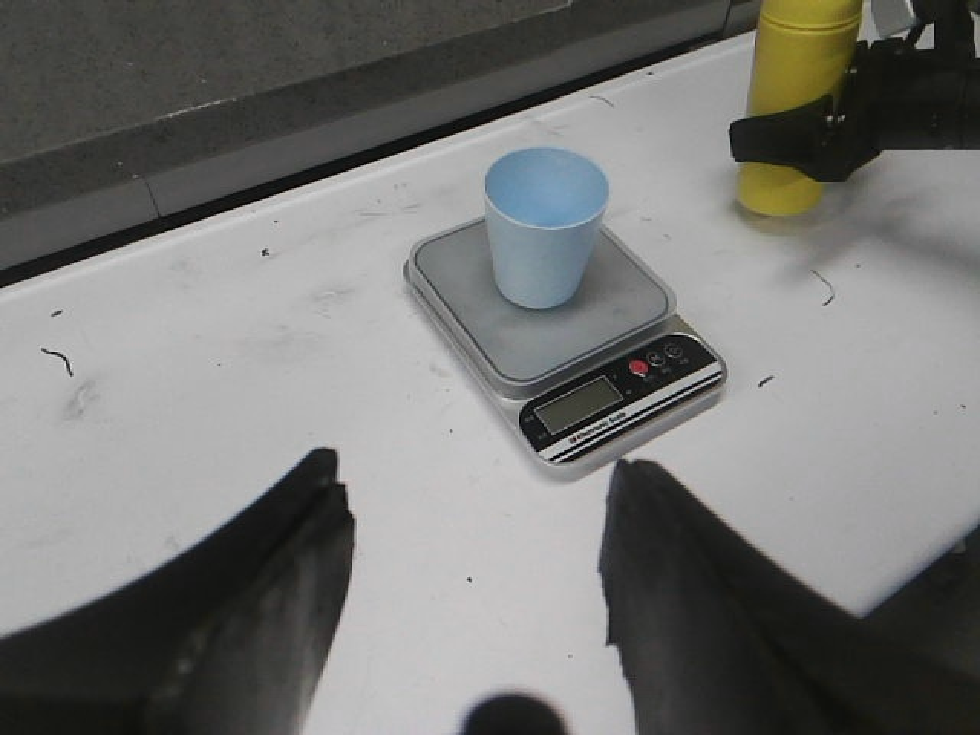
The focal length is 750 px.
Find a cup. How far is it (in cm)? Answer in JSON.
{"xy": [545, 195], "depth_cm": 48.4}
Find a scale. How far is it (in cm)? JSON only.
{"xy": [593, 374], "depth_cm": 47.7}
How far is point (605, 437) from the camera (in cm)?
45.1
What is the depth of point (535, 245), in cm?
43.6
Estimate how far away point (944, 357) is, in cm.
52.3
